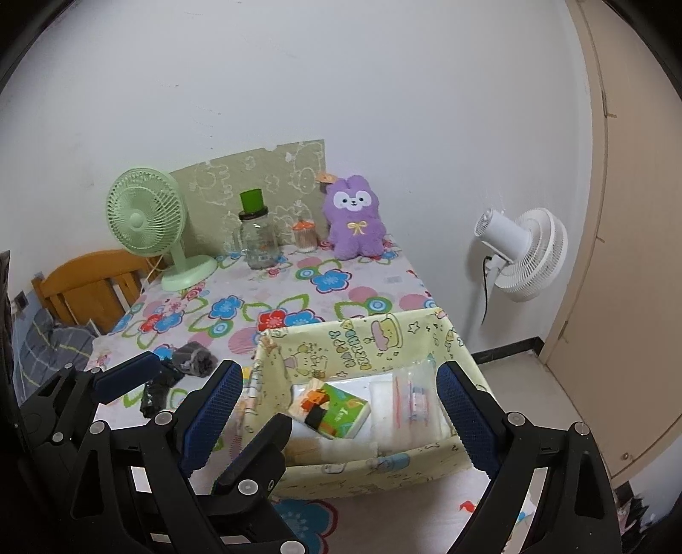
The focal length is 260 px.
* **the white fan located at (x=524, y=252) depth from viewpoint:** 568 mm
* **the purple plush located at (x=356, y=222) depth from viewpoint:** 581 mm
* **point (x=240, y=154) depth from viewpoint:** 584 mm
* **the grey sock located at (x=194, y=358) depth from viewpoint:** 319 mm
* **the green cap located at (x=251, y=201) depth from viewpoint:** 534 mm
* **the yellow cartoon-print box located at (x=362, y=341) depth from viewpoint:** 273 mm
